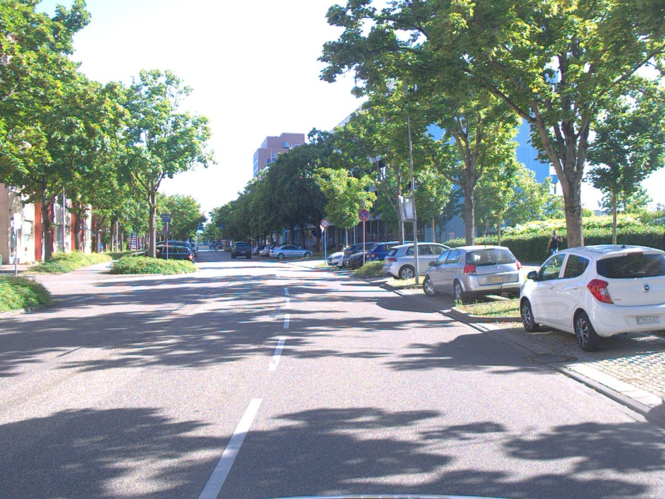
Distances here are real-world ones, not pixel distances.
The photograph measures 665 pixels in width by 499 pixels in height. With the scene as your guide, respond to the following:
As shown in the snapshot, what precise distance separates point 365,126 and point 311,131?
4258 centimetres

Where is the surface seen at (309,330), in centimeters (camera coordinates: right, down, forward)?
(-42, 143, 1252)

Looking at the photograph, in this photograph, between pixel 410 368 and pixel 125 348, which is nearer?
pixel 410 368

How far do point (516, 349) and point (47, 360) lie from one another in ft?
22.8

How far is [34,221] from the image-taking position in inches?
2105

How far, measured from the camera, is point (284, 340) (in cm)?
1119

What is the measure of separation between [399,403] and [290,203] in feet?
198

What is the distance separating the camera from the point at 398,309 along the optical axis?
55.5 ft

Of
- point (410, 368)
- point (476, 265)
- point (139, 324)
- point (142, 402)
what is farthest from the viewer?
point (476, 265)

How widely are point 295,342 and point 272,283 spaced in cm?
1519

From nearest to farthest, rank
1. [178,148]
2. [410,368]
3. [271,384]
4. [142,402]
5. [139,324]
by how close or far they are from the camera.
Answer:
[142,402]
[271,384]
[410,368]
[139,324]
[178,148]

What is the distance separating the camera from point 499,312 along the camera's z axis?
14.7 meters

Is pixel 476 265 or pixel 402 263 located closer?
pixel 476 265

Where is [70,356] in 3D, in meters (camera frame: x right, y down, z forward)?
(-3.80, 1.48, 9.93)

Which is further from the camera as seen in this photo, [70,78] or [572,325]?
[70,78]

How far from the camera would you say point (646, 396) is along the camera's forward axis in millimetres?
6830

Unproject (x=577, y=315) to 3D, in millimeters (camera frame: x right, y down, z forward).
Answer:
(3765, 969, 10158)

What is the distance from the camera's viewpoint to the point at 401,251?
27.0 m

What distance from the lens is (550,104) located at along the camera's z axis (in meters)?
16.1

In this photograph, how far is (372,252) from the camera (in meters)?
34.9

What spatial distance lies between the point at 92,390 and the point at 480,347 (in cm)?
581

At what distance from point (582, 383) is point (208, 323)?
8107 mm

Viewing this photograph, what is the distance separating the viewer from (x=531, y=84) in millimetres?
14393
